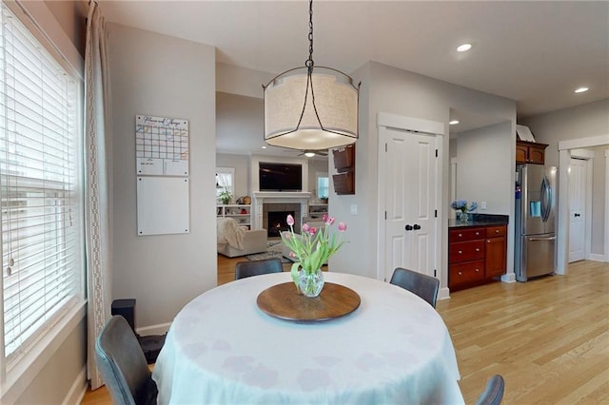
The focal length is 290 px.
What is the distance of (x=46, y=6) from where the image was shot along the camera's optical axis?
149 cm

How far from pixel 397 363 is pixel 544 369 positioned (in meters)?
2.05

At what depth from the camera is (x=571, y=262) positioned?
539cm

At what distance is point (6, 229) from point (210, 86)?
6.36ft

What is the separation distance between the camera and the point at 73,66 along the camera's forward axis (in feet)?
6.08

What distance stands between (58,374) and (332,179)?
2.88 meters

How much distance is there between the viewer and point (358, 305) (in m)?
1.29

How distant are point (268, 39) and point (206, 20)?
0.54 meters

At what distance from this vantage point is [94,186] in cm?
192

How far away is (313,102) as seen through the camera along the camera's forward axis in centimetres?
133

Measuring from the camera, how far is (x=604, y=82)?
3.54m

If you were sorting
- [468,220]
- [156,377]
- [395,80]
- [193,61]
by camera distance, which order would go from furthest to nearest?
[468,220] > [395,80] > [193,61] > [156,377]

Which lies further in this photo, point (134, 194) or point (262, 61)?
point (262, 61)

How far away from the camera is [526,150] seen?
4371 mm

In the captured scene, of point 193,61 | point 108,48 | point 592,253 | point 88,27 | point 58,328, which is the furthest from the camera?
point 592,253

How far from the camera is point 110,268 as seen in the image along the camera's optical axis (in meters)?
2.08

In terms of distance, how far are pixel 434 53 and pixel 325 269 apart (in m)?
3.41

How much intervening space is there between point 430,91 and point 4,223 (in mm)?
3812

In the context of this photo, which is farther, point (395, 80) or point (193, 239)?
point (395, 80)

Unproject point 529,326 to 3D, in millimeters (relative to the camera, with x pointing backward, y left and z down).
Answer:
(-2785, -2193, 1210)

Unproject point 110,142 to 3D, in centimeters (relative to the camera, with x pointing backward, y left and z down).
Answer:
(-211, 143, -45)

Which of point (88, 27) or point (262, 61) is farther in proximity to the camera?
point (262, 61)

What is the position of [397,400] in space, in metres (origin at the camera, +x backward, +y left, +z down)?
(-0.79, -0.26, 0.55)
